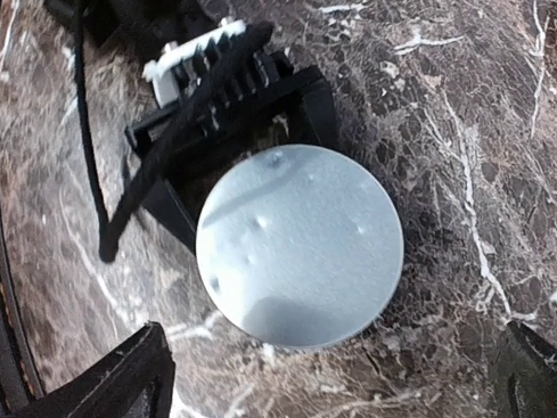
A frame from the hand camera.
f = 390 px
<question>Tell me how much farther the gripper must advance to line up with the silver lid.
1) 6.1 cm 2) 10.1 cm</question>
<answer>1)</answer>
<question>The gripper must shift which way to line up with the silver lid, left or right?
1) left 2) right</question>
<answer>1)</answer>
